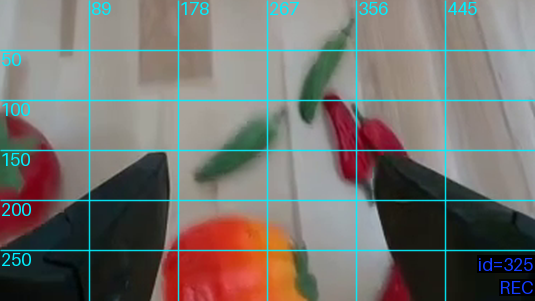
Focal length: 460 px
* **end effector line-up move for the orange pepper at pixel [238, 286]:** 0.008 metres left; 0.074 metres down
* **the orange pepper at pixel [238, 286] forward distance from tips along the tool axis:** 0.043 metres
